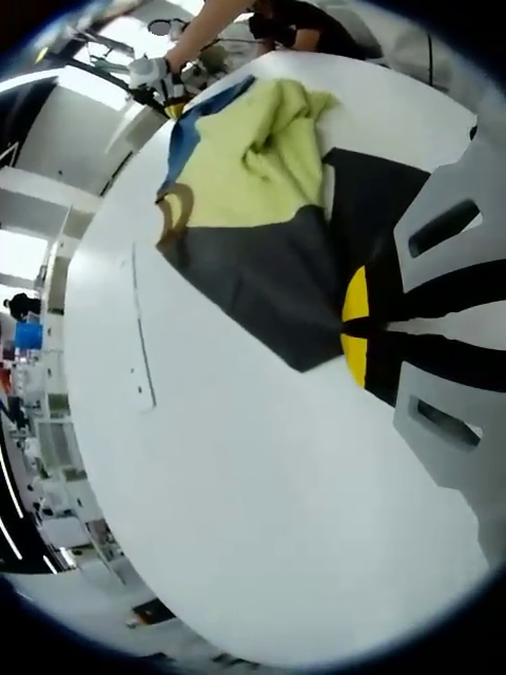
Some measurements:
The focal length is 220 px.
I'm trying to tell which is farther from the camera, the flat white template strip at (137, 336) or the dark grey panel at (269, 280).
flat white template strip
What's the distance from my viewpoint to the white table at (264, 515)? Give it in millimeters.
160
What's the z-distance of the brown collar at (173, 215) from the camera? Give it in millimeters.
267
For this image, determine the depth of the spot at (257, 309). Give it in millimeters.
172
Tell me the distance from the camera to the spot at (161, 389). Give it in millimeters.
249
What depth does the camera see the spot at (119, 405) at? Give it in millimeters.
312
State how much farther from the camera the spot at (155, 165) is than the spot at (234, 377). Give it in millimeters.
166
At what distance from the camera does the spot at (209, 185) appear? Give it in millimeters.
232
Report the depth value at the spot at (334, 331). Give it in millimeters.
128
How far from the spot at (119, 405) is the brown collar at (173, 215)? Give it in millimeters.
308
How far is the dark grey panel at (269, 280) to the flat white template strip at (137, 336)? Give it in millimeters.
218
